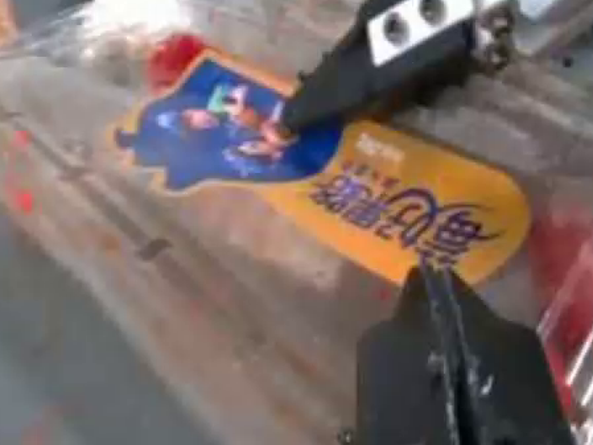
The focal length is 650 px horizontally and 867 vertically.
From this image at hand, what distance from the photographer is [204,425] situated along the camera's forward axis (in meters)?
0.160

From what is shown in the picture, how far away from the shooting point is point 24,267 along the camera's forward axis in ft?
0.667

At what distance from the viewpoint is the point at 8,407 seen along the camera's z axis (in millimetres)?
170

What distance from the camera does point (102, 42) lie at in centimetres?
24.3

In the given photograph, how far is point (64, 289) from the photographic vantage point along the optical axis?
195 mm

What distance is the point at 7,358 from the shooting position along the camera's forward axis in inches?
7.12

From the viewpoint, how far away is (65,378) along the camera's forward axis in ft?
0.571
